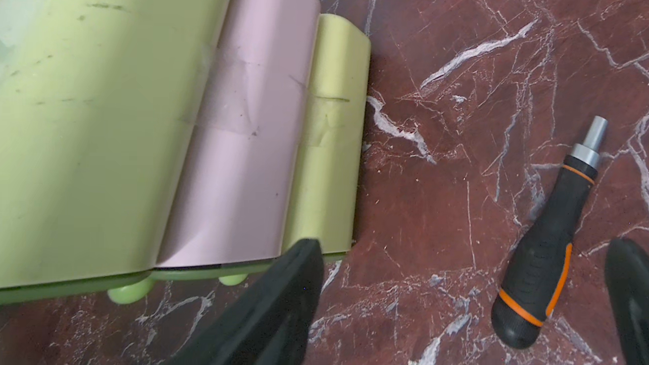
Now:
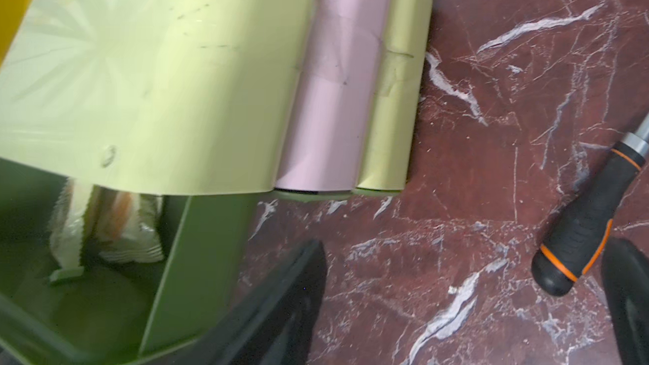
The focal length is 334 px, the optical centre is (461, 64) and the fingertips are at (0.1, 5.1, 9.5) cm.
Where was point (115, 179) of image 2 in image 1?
out of view
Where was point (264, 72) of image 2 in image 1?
[137, 127]
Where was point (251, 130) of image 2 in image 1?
[116, 197]
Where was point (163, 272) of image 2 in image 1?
out of view
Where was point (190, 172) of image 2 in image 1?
[10, 256]
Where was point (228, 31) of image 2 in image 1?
[76, 83]
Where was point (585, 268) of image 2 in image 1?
[550, 308]
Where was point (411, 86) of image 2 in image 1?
[350, 133]
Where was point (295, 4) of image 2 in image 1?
[179, 51]
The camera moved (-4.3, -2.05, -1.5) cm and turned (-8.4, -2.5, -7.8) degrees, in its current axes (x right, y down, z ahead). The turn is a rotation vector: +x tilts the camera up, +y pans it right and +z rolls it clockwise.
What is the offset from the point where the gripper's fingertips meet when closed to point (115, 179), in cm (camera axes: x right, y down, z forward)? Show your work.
In image 1: out of view, so can't triangulate
Depth by eye ~ 14.2 cm
Right of the camera ~ -14.8 cm
Down from the camera ~ 4.6 cm
From the fingertips = (right, down, depth) - fingertips = (-14.8, 4.6, 14.2) - (0.1, 5.1, 9.5) = (-14.9, -0.5, 4.7) cm
Between the fingers? no
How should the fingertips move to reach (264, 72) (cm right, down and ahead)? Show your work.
In image 1: (137, 127)
Lens distortion: small
With the camera's turn undone = (137, 127) rotated by (8.4, 2.5, 7.8) degrees = (164, 35)
Parallax in x = 164 - 264 = -100 px
Pixels from centre = 164 - 461 = -297 px
Depth = (focal length * move right - pixels from centre * move ahead) / parallax = (334 * (-4.3) - (-297) * (-1.5)) / (-100) = (-1436.2 - 445.5) / (-100) = -1881.7 / (-100) = 18.8 cm
Right of the camera = (x - centre x) * depth / focal length = (264 - 461) * 18.8 / 334 = -11.1 cm
Down from the camera = (y - centre y) * depth / focal length = (72 - 64) * 18.8 / 334 = 0.5 cm
From the fingertips = (right, down, depth) - fingertips = (-11.1, 0.5, 18.8) - (0.1, 5.1, 9.5) = (-11.2, -4.6, 9.3) cm
Between the fingers? no
